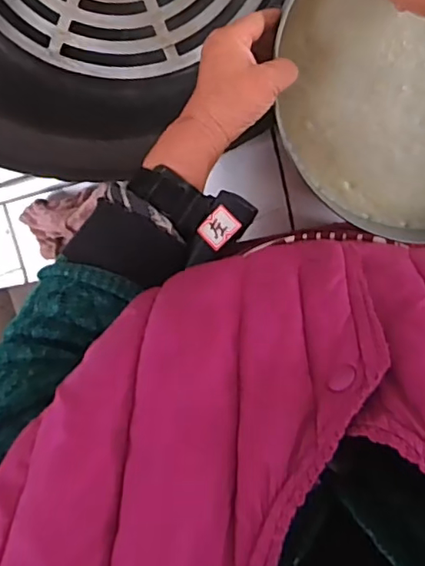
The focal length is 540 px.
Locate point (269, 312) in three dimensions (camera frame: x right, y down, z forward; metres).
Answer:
(0.028, 0.012, 0.259)

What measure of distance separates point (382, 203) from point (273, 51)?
0.201 m

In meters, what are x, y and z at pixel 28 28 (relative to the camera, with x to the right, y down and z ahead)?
(-0.215, -0.300, 0.627)

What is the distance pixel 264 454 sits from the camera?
0.707 ft

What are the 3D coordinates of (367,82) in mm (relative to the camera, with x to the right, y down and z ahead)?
(147, -190, 477)

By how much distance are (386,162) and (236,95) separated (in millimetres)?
191

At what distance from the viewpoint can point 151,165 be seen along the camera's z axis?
0.421 m

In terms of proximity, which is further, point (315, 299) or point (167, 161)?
point (167, 161)

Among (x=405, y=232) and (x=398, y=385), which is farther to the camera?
(x=405, y=232)

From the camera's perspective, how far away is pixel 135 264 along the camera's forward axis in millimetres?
439

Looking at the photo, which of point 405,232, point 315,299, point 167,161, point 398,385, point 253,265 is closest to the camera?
point 398,385

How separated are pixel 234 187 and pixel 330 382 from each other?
375 millimetres

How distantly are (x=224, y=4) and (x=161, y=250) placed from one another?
0.334m

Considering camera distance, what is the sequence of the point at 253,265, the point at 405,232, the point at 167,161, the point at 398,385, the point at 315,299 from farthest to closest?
the point at 405,232 > the point at 167,161 > the point at 253,265 > the point at 315,299 > the point at 398,385

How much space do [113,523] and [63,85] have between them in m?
0.534

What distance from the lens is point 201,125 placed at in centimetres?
41.0

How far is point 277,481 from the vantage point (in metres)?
0.210

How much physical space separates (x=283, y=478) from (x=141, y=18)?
554mm

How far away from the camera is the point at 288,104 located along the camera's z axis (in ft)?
1.591

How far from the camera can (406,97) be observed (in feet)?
1.576

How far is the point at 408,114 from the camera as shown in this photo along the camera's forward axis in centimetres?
49.0

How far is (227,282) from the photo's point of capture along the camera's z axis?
0.287m

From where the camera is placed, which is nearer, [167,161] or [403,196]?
[167,161]
